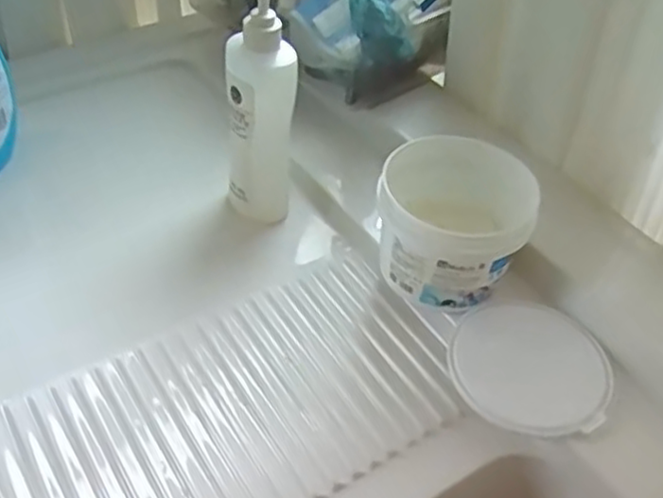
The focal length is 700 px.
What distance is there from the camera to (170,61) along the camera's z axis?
2.983 feet

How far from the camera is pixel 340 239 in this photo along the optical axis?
761 mm

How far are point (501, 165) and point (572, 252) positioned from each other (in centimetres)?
16.7

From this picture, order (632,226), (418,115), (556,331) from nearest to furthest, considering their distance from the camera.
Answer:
(556,331) → (632,226) → (418,115)

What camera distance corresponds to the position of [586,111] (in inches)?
24.86

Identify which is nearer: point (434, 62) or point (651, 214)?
point (651, 214)

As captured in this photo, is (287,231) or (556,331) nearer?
(556,331)

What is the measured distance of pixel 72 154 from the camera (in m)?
0.93

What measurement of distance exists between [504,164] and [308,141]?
0.30m

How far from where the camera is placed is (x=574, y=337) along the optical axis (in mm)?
567

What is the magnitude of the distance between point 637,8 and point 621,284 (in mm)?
257

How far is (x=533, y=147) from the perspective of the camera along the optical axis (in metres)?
0.71

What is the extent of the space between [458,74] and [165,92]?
39.2 centimetres

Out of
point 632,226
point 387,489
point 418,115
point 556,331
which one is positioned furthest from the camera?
point 418,115

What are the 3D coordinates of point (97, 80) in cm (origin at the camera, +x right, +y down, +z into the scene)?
(-29.0, -20.9, 87.5)

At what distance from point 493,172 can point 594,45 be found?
142 millimetres

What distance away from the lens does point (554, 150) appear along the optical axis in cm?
69.1

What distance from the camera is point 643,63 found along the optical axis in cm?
54.6

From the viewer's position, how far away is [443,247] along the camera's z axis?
54.1 cm

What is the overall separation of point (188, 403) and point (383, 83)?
1.242 ft

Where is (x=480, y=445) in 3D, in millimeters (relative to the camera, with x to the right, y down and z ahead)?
(114, 150, 538)

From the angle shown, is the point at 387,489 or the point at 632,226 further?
the point at 632,226

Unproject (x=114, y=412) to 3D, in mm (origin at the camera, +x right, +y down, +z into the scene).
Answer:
(-176, 133, 571)
